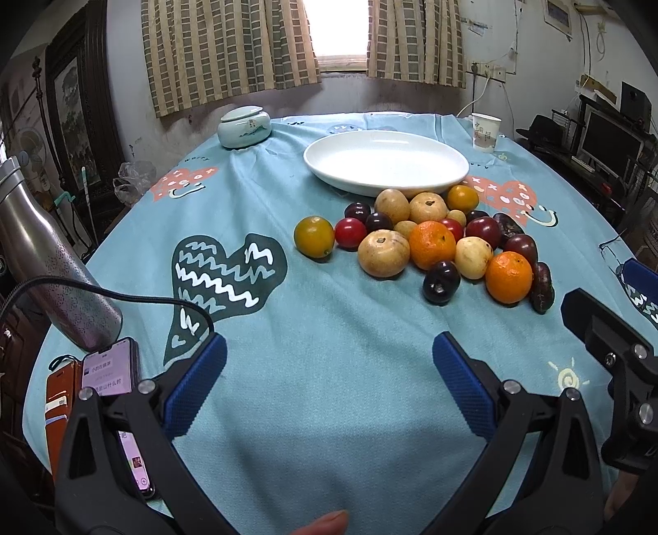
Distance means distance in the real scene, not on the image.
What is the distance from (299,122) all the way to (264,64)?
0.485 metres

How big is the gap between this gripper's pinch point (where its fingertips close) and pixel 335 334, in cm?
5.5

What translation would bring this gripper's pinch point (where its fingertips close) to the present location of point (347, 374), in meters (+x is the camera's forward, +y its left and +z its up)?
(0.027, -0.013, -0.042)

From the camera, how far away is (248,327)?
189 millimetres

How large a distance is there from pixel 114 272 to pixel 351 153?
428mm

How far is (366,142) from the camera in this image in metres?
0.444

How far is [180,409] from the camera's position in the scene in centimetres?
6.2

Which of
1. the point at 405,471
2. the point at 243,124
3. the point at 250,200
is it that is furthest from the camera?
the point at 243,124

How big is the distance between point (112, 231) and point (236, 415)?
39.6 centimetres

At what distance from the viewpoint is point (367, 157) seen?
0.414 meters

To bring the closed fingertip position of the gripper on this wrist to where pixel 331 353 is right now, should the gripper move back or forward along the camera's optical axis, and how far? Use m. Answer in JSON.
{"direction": "forward", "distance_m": 0.039}

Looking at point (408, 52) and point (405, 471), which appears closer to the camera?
point (405, 471)

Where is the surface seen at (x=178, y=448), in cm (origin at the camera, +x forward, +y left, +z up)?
(11.4, 10.3, -12.9)

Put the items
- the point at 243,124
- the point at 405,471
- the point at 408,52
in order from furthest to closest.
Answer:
the point at 408,52
the point at 243,124
the point at 405,471

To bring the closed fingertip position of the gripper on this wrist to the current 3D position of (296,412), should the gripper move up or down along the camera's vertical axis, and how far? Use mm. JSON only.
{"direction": "down", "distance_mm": 62}

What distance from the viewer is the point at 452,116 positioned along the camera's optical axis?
60.9 centimetres

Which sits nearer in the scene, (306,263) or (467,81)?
(306,263)

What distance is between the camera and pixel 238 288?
8.68 inches

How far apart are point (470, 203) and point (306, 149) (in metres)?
0.257

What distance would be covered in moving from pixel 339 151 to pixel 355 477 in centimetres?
45.3

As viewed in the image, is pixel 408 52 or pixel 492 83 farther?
pixel 492 83

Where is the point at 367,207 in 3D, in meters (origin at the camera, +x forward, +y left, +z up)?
(0.272, -0.043, 0.058)

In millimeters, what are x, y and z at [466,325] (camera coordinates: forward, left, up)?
(177, -110, -52)

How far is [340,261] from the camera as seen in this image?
0.239 meters

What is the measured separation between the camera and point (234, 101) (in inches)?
40.05

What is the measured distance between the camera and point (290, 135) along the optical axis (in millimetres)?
545

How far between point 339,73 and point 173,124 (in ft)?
3.017
